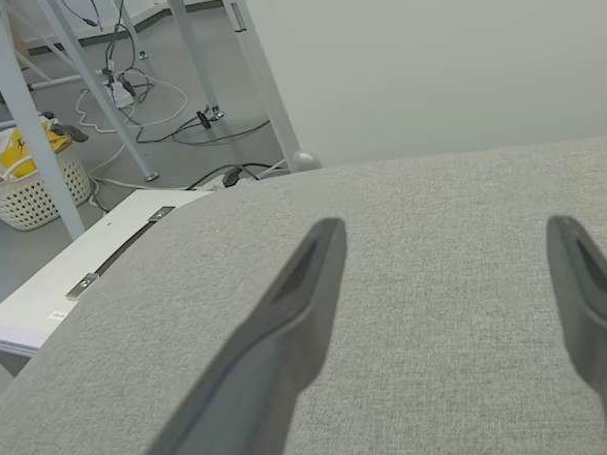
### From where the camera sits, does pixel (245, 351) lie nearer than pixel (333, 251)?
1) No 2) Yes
2

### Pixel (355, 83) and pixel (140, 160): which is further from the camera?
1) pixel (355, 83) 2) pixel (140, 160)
2

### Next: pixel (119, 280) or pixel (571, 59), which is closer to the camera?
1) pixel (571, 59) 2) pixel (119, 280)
2

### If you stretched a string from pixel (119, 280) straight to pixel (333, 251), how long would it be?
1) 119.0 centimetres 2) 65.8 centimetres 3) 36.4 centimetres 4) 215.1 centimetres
3

